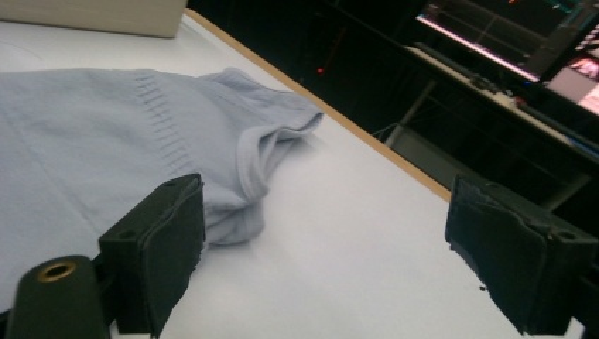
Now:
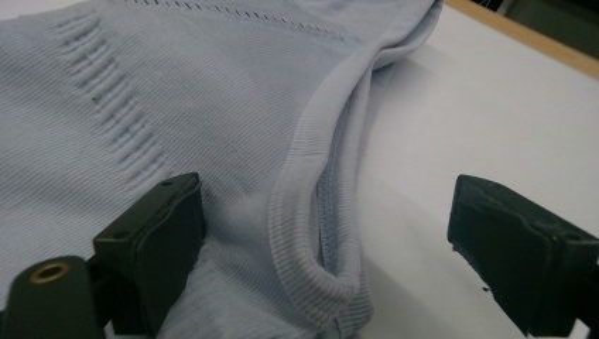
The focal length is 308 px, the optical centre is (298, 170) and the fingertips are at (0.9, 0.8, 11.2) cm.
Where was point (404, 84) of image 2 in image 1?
[299, 152]
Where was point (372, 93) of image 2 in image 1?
[277, 148]
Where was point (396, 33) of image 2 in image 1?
[295, 122]
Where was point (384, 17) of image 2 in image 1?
[289, 117]
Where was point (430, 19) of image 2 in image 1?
[315, 122]
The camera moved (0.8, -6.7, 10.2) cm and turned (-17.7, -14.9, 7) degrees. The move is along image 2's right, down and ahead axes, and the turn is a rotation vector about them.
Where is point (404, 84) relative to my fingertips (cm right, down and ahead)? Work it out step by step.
Match in image 1: (299, 152)
Lens distortion: small
Corrected for the turn = (299, 152) rotated by (17.7, 14.9, -7) degrees = (376, 43)
Disparity in y = 43 - 84 = -41 px
Pixels from centre = 43 - 170 = -127 px
Depth = (focal length · move down - pixels from centre · move ahead) / disparity = (308 · (-6.7) - (-127) · 10.2) / (-41) = (-2063.6 - (-1295.4)) / (-41) = -768.2 / (-41) = 18.7 cm
Right of the camera = (x - centre x) · depth / focal length = (404 - 298) · 18.7 / 308 = 6.4 cm
Down from the camera = (y - centre y) · depth / focal length = (84 - 170) · 18.7 / 308 = -5.2 cm
From the fingertips = (right, down, depth) - fingertips = (6.4, -5.2, 18.7) - (0.9, 0.8, 11.2) = (5.5, -6.0, 7.5) cm
Between the fingers? no
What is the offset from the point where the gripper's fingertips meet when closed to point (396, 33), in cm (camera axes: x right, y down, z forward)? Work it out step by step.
Match in image 1: (295, 122)
Lens distortion: small
Corrected for the turn = (295, 122) rotated by (17.7, 14.9, -7) degrees = (368, 8)
Disparity in x = 368 - 396 = -28 px
Pixels from centre = 368 - 298 = 70 px
Depth = (focal length · move right - pixels from centre · move ahead) / disparity = (308 · 0.8 - 70 · 10.2) / (-28) = (246.4 - 714) / (-28) = -467.6 / (-28) = 16.7 cm
Right of the camera = (x - centre x) · depth / focal length = (396 - 298) · 16.7 / 308 = 5.3 cm
Down from the camera = (y - centre y) · depth / focal length = (33 - 170) · 16.7 / 308 = -7.4 cm
From the fingertips = (right, down, depth) - fingertips = (5.3, -7.4, 16.7) - (0.9, 0.8, 11.2) = (4.4, -8.2, 5.5) cm
Between the fingers? no
